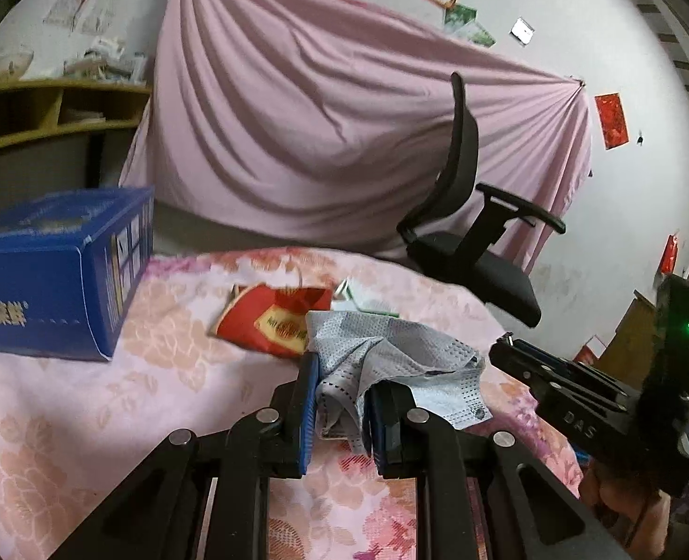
### Is point (393, 118) less than 200 centimetres from the camera? (Y/N)
Y

### Does point (395, 83) appear deeper in the image than point (467, 385)? (Y/N)
Y

### Depth comparison between point (259, 326) and point (467, 261): which is farther?
point (467, 261)

### Camera distance of point (334, 230)? Measure in cm. Number only.
108.9

### From the camera's point of view, is point (275, 519) more than 6 centimetres away? (Y/N)
Y

